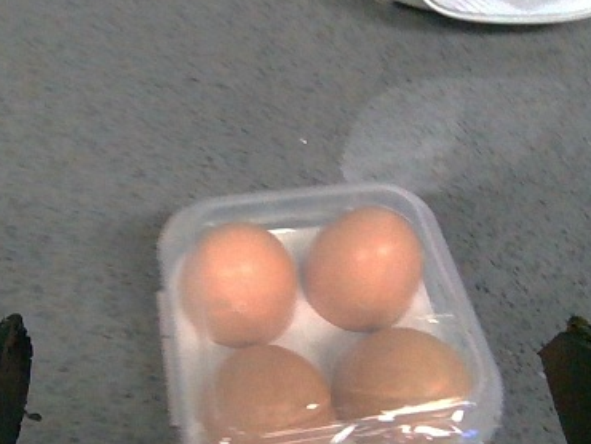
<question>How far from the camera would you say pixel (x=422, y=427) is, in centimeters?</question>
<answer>The camera is 19.1 cm from pixel (x=422, y=427).</answer>
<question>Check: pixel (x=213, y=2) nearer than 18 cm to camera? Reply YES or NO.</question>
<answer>NO</answer>
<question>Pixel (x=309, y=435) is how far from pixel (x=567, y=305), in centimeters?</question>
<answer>About 16.2 cm apart.</answer>
